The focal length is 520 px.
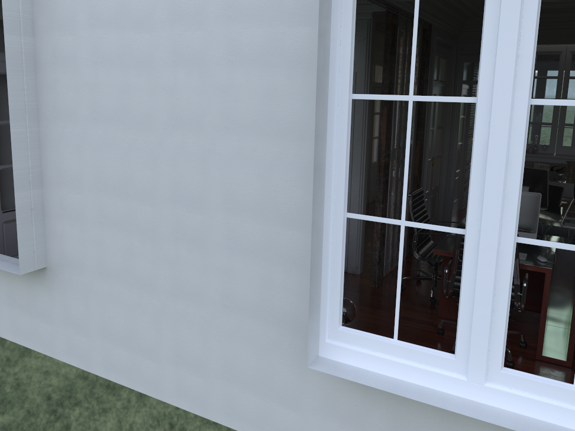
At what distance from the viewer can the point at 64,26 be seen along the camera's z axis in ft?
10.7

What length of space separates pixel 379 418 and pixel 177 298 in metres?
1.35

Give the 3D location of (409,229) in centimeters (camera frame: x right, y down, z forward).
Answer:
(149, 17, 642)

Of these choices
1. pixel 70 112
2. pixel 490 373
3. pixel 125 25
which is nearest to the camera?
pixel 490 373

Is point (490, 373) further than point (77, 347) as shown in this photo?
No

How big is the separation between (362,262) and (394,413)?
10.7ft

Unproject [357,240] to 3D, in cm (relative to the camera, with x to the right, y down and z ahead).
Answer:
(76, 27, 572)

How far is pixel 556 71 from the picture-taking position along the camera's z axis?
7.04 m

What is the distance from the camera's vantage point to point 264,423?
10.1 ft

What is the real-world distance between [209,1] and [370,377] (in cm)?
205

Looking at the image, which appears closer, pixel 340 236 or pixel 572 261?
pixel 340 236

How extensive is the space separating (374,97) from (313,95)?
1.19 ft

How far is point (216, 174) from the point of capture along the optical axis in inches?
114

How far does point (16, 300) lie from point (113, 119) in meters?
1.79

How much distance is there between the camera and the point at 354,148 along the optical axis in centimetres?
552

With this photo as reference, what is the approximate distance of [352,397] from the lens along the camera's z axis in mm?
2746

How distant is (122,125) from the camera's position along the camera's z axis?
3.18 meters

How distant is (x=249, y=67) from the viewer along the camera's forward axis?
2.66 meters

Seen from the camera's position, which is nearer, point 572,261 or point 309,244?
point 309,244

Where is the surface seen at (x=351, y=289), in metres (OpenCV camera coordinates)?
(0.65, 0.75, 5.37)

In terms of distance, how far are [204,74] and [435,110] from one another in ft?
15.5

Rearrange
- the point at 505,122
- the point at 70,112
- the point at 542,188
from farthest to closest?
1. the point at 542,188
2. the point at 70,112
3. the point at 505,122

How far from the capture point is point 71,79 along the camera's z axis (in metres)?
3.32
